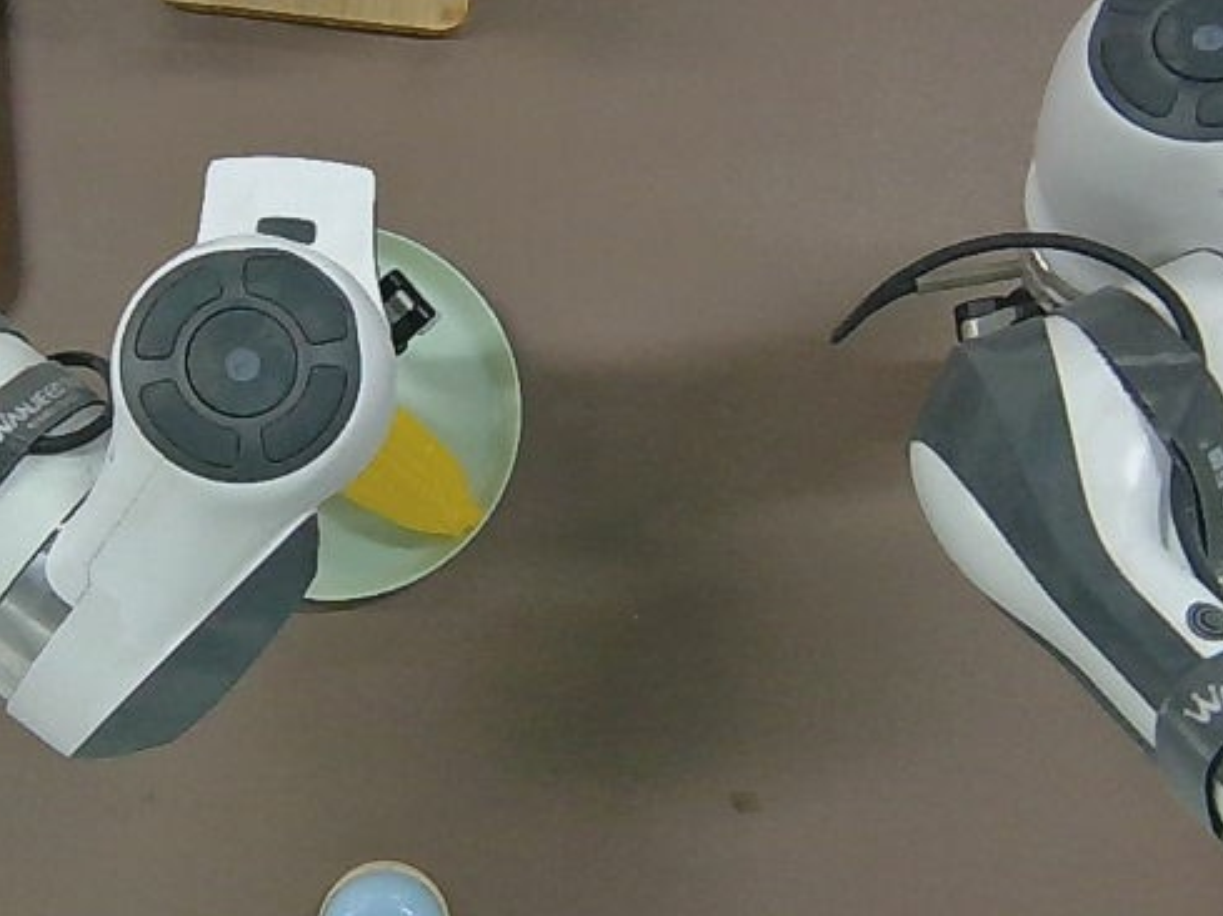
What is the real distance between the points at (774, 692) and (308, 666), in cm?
22.9
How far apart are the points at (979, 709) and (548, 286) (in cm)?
29.7
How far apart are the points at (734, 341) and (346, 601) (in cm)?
23.2
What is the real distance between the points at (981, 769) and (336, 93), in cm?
46.5
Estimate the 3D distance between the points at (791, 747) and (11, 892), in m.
0.389
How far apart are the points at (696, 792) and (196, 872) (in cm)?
24.7
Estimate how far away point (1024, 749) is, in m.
0.840
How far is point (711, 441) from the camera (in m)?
0.851
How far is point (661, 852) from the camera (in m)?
0.838
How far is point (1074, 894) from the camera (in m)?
0.837
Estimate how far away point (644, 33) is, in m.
0.875
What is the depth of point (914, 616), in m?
0.843
